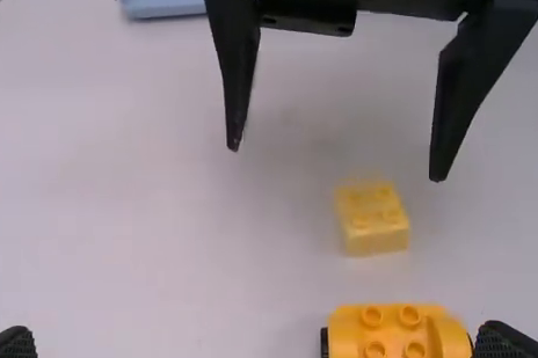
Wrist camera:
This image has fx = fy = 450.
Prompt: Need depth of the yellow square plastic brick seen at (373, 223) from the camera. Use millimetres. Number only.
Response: 237

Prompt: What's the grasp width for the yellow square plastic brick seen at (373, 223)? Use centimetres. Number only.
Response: 3.4

